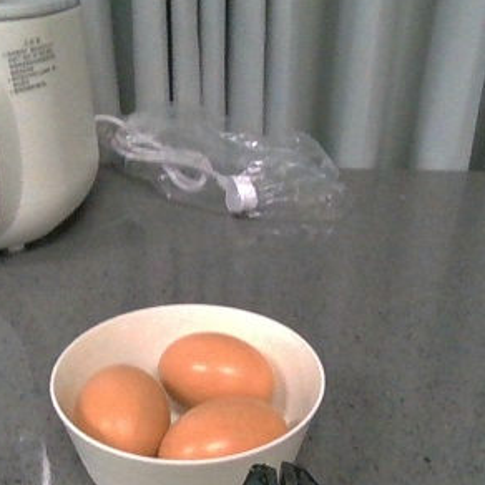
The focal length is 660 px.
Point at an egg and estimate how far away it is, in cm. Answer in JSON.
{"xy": [123, 406], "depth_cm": 27.8}
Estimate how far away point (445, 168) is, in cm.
70.3
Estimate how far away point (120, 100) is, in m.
0.699
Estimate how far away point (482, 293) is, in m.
0.459
